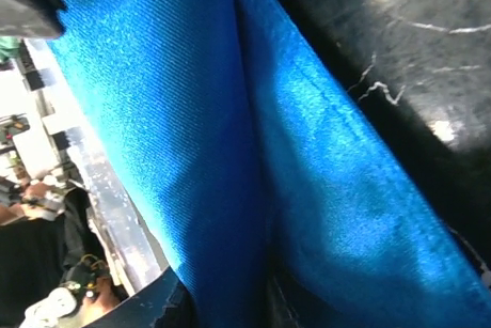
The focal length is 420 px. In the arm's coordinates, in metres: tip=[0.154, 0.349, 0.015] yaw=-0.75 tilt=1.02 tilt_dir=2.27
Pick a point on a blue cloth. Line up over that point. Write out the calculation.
Blue cloth: at (241, 151)
Where the gripper would land: (255, 245)
Offset right in the picture ~ 0.015 m, ignoring height (the point only appears left of the landing spot because of the viewpoint)
Offset up in the picture ~ 0.059 m
Picture right, in the arm's axes = (cos(yaw), sin(yaw)) = (cos(-0.75), sin(-0.75)) = (0.732, -0.682)
Picture up, in the arm's axes = (-sin(yaw), cos(yaw)) = (0.682, 0.732)
Move = offset right * picture right + offset up * picture up = 0.015 * (0.732, -0.682) + 0.059 * (0.682, 0.732) = (0.051, 0.033) m
Goal = tip + move = (0.154, 0.349) + (0.051, 0.033) = (0.205, 0.382) m
Length of the move = sqrt(0.051**2 + 0.033**2) = 0.061 m
Lined up before the move (within 0.02 m)? 0.061 >= 0.02, so no
